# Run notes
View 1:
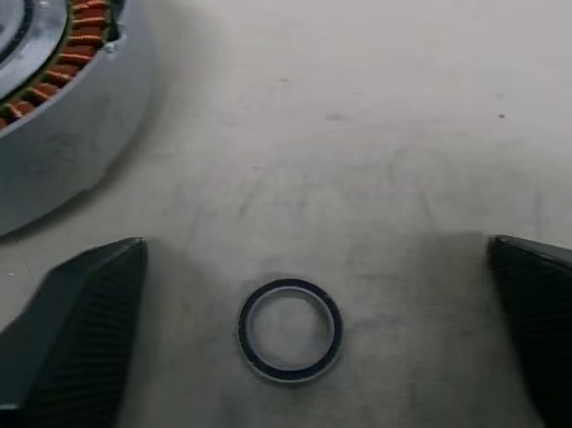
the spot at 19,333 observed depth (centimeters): 6
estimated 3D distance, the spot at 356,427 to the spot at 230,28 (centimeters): 11
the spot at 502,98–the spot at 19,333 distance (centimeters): 12
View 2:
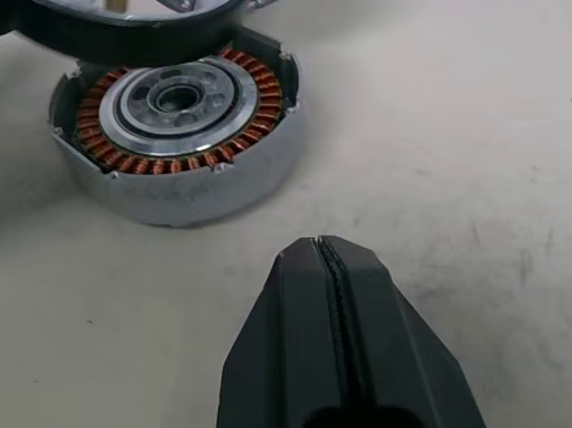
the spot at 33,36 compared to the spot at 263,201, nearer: spot at 33,36
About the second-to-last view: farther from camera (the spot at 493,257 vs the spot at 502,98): spot at 502,98
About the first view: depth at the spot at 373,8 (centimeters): 15
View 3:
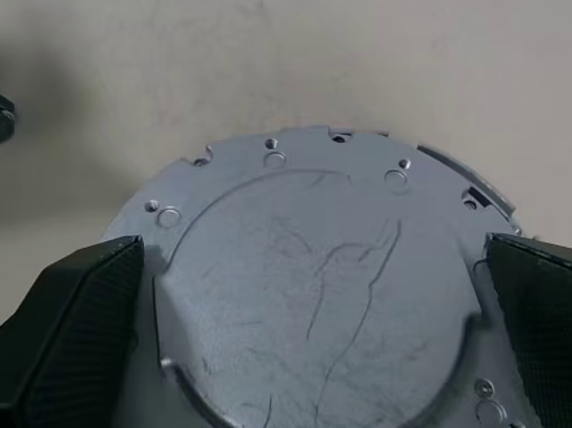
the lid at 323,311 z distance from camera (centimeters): 9
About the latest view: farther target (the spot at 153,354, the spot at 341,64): spot at 341,64
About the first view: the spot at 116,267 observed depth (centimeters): 8
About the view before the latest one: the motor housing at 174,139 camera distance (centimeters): 18
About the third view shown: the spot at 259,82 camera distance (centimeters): 19
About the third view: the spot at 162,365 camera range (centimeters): 9
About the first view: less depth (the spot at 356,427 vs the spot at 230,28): spot at 356,427
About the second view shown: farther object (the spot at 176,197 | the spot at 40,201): spot at 40,201
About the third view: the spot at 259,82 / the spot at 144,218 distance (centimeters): 10
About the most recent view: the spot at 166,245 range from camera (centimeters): 10
